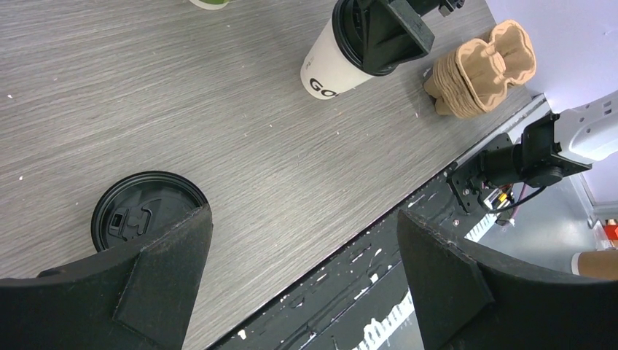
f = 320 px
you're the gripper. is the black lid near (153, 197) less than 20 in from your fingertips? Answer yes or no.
Yes.
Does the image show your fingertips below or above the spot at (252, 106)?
In the image, the fingertips are below the spot at (252, 106).
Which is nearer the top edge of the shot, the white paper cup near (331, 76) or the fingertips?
The white paper cup near (331, 76) is nearer the top of the shot than the fingertips.
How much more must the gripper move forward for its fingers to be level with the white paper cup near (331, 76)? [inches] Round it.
The white paper cup near (331, 76): 9 in.
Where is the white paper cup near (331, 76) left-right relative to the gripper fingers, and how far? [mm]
It comes to 28 mm right.
